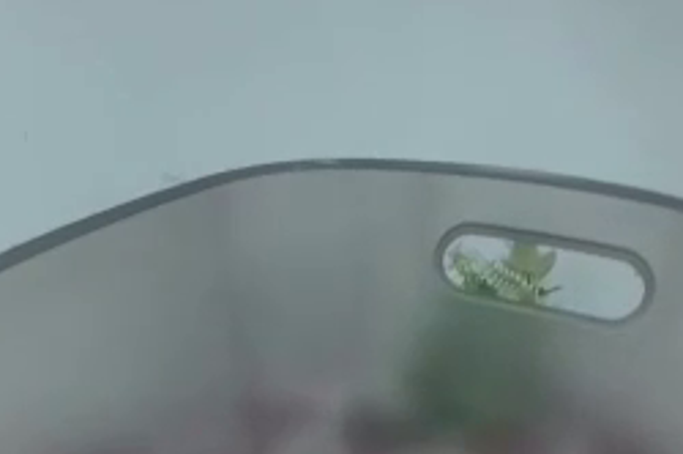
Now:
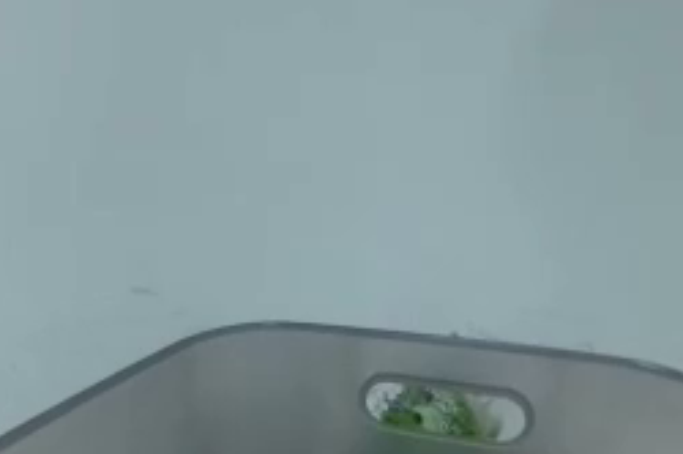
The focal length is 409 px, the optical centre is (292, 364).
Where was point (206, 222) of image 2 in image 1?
[243, 99]
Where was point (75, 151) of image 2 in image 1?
[97, 24]
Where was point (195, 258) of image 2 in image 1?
[231, 138]
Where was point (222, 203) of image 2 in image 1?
[261, 78]
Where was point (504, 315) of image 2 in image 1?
hidden
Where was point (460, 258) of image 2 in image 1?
[529, 144]
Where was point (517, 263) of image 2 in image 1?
[596, 151]
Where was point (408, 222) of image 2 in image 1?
[470, 104]
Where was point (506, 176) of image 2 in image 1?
[588, 53]
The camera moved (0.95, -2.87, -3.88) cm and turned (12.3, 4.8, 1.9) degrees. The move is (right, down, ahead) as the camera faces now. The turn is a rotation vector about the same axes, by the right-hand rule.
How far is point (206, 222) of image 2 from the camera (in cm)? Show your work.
Same point in image 1: (243, 99)
Lens distortion: too large to triangulate
Depth by eye ≈ 59.1 cm
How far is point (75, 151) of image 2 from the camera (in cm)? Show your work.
Same point in image 1: (97, 24)
Lens distortion: too large to triangulate
Depth by eye ≈ 49.2 cm
